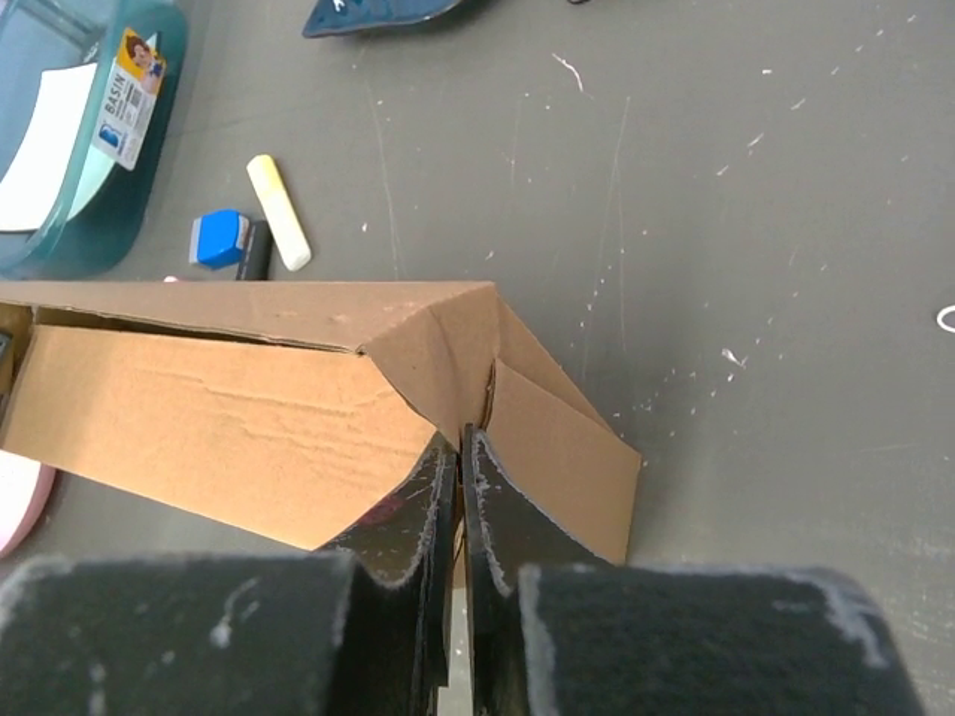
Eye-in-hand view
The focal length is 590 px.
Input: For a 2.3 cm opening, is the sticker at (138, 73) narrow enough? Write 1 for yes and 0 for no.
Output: 0
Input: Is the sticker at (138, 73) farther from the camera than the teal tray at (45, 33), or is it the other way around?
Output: The teal tray.
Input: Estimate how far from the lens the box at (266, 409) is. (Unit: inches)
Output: 7.5 in.
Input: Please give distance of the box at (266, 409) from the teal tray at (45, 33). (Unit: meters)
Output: 0.777 m.
